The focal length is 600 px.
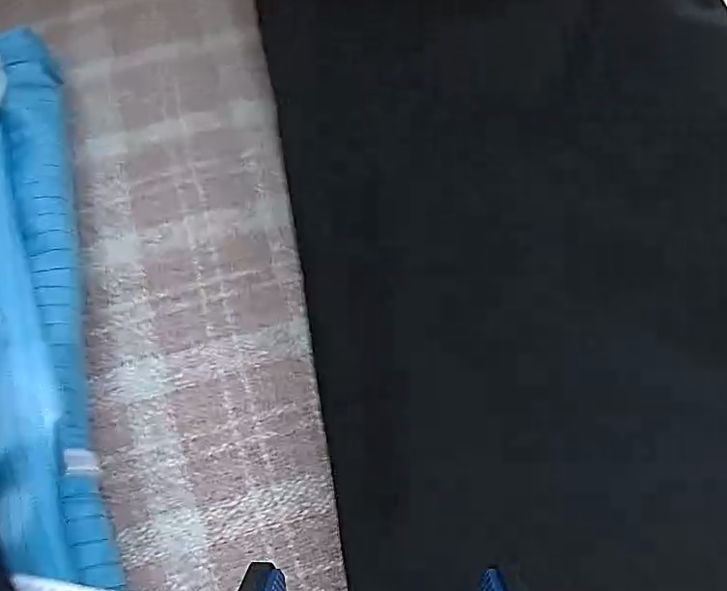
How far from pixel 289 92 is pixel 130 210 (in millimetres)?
63

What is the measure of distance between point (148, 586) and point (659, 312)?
0.542 ft

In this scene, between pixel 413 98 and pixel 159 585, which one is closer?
pixel 159 585

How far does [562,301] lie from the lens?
16.4 cm

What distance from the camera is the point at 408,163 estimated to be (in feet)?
0.585

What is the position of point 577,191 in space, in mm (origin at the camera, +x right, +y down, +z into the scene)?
(67, -35, 179)

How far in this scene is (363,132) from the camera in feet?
0.596

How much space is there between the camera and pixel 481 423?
14.8cm

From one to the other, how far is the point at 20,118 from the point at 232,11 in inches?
3.74

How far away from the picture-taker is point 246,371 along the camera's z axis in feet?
0.512

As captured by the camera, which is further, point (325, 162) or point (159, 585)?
point (325, 162)

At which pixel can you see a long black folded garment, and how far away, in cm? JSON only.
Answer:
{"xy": [576, 308], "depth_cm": 16.3}

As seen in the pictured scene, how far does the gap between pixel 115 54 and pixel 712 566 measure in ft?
0.876

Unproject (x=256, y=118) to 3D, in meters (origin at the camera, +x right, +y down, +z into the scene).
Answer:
(-0.036, -0.061, 0.194)

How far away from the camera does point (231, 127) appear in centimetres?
19.1

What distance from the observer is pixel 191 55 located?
0.205m

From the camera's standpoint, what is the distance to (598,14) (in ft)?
0.717
